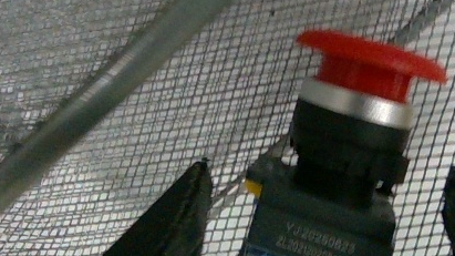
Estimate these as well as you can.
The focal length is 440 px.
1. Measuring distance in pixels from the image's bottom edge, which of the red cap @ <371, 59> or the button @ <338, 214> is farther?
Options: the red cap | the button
the red cap
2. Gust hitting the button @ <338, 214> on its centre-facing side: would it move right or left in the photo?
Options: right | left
right
